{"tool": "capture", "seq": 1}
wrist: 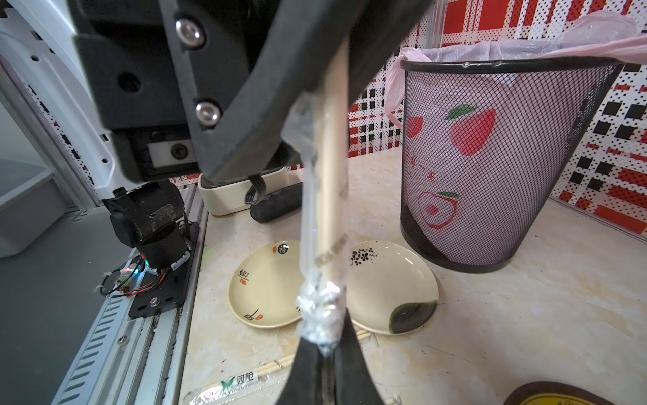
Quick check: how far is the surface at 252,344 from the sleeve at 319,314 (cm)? 27.2 cm.
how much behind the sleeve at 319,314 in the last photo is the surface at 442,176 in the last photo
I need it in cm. 23.0 cm.
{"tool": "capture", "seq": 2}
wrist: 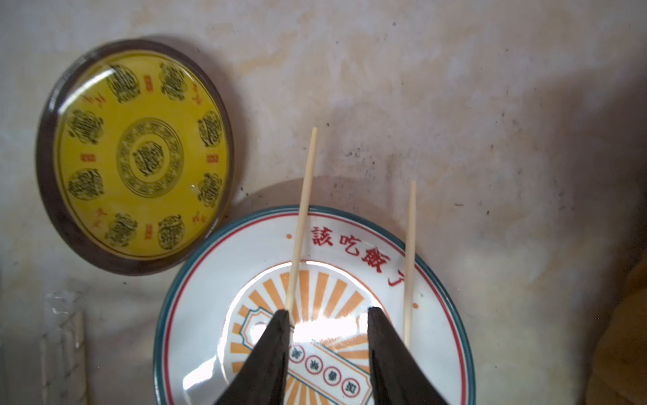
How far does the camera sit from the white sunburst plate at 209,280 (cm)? 16.3 cm.
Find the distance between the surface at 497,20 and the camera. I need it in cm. 15.1 cm.
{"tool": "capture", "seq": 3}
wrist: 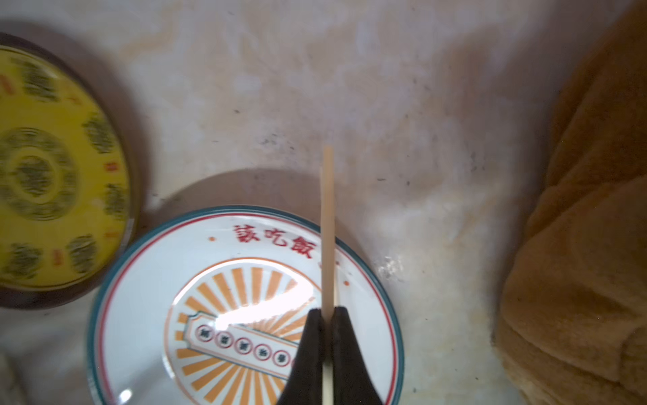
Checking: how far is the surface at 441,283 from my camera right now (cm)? 16.6 cm.
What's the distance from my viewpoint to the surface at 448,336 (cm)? 17.4 cm.
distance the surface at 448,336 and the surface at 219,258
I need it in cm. 17.9 cm.
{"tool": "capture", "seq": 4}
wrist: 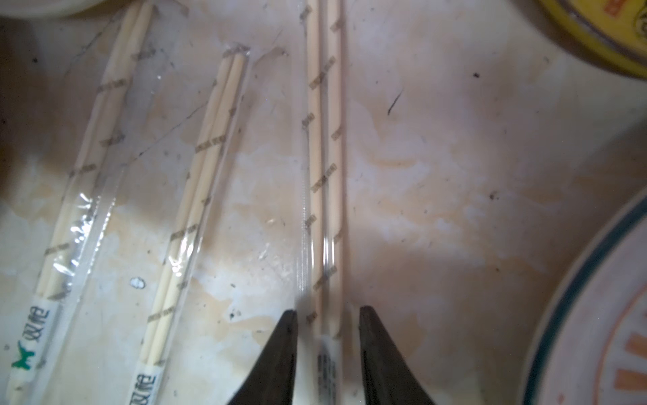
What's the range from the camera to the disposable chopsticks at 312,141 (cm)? 9.7 cm.
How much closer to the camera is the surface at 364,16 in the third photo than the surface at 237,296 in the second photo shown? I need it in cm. 2.3 cm.
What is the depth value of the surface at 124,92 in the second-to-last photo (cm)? 14.6 cm.
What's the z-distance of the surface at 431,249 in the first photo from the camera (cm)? 36.7 cm.
